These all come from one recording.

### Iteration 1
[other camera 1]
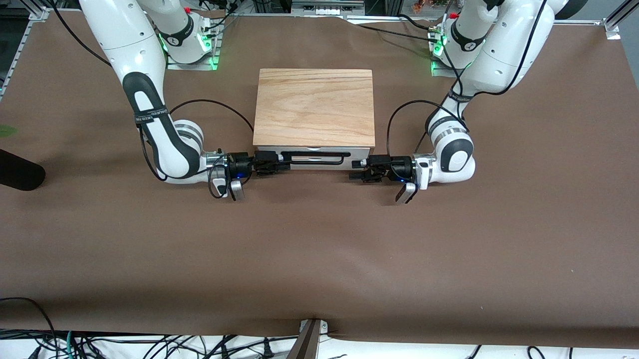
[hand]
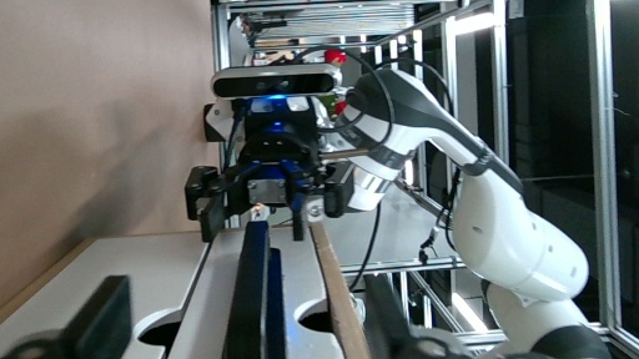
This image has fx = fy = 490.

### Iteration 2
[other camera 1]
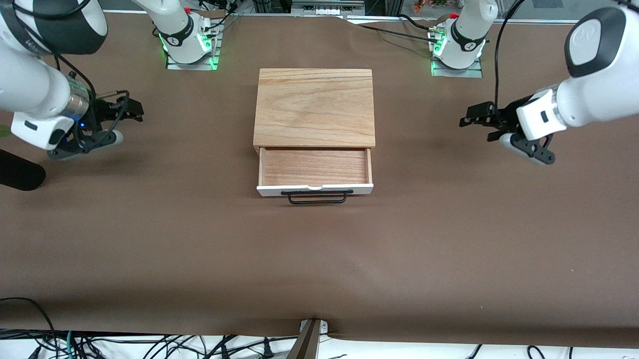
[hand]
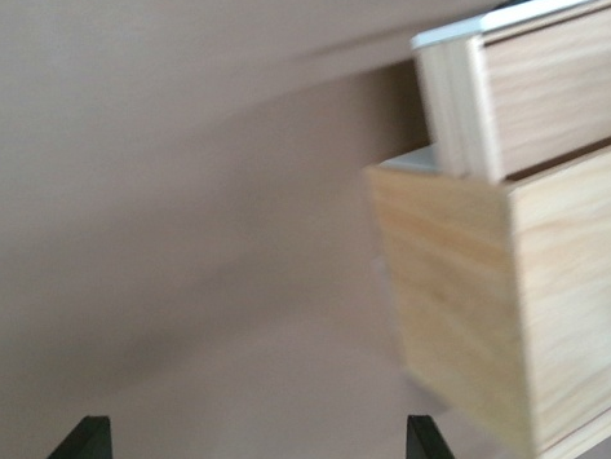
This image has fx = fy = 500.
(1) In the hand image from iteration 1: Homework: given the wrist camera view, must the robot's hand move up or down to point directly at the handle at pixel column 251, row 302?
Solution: Down
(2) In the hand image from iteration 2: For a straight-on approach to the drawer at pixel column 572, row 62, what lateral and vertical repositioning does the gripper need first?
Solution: Right: 24.3 cm and up: 18.4 cm
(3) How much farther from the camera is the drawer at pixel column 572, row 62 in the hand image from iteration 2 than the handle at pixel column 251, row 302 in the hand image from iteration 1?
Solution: 21.4 cm
